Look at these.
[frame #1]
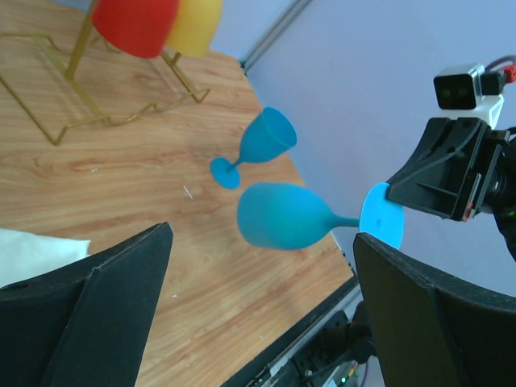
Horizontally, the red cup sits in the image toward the left.
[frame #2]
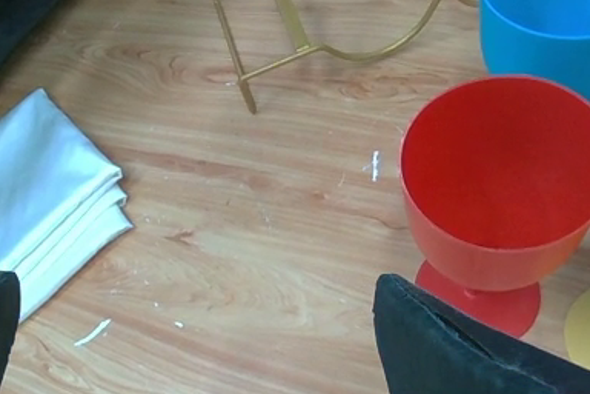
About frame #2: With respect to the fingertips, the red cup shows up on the right side of the frame.
